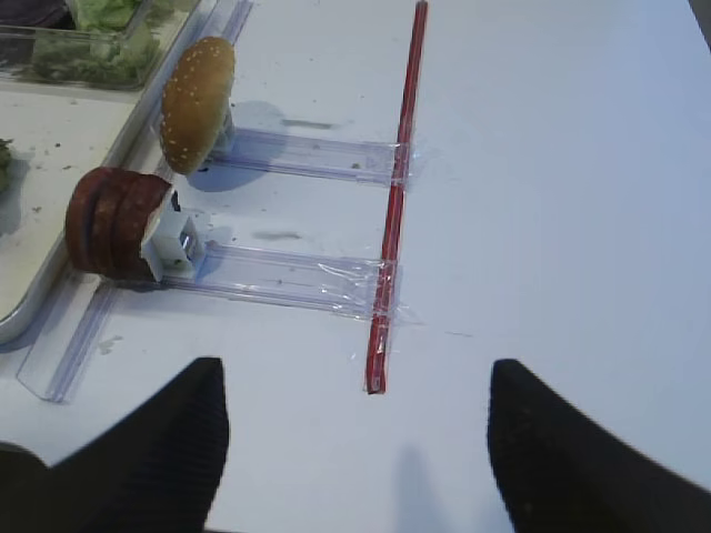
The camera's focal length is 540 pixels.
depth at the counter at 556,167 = 404 millimetres
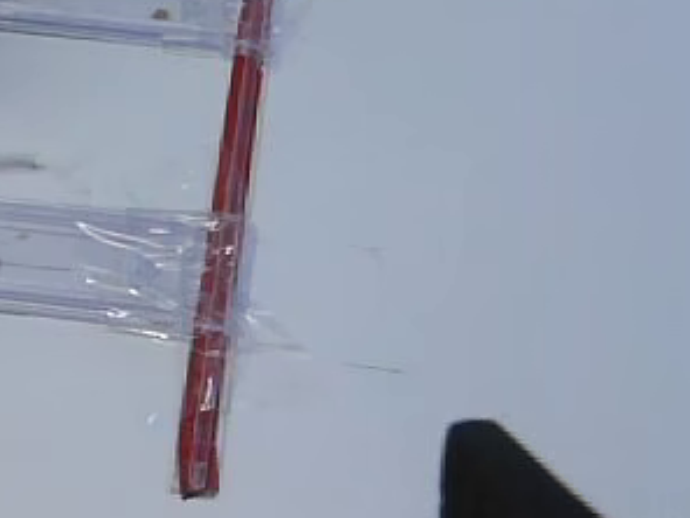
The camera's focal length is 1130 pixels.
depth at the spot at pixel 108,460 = 298 millimetres
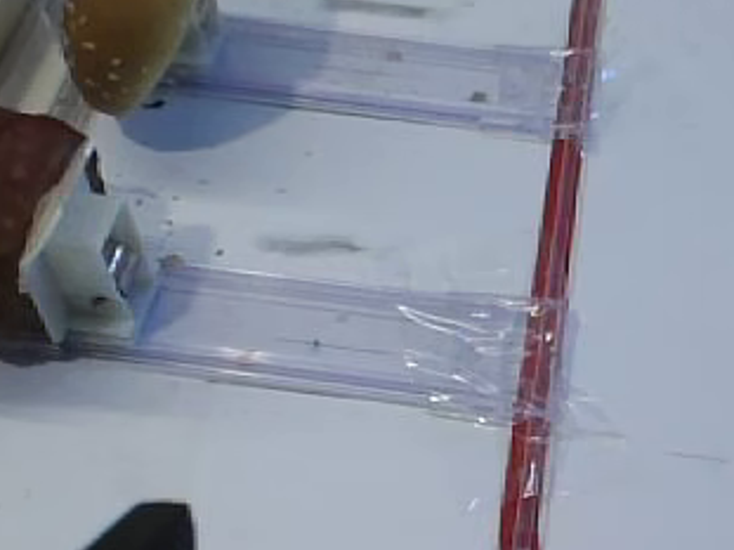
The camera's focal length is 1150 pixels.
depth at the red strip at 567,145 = 381 millimetres
